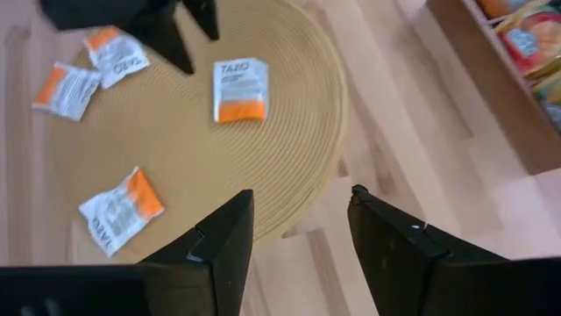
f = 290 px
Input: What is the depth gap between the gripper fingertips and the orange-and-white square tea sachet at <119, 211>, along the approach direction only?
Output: about 16.8 centimeters
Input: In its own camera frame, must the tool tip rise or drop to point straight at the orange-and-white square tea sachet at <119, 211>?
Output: down
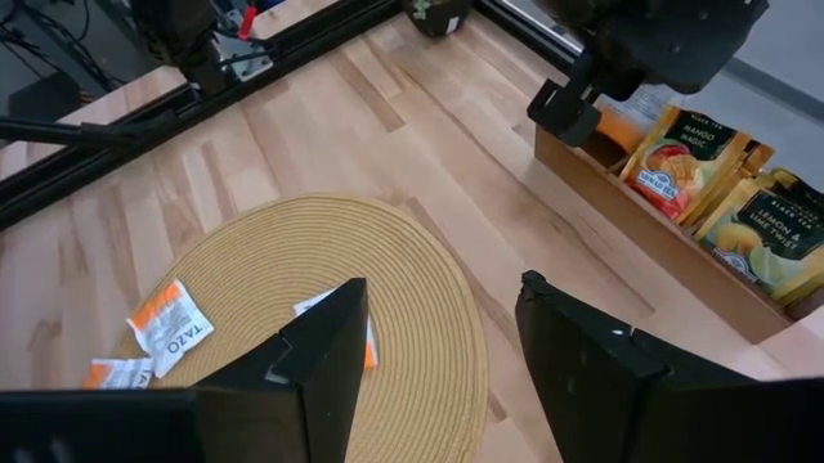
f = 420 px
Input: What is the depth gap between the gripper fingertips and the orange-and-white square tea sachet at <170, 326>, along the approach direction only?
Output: about 25.1 centimeters
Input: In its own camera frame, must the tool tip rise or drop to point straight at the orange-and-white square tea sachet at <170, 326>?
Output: down
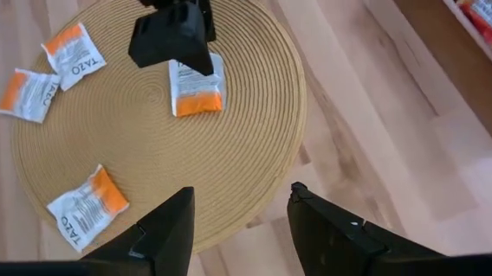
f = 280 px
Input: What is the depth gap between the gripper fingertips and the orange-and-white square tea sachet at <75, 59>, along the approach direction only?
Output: about 28.9 centimeters
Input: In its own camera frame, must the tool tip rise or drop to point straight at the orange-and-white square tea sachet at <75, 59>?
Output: up
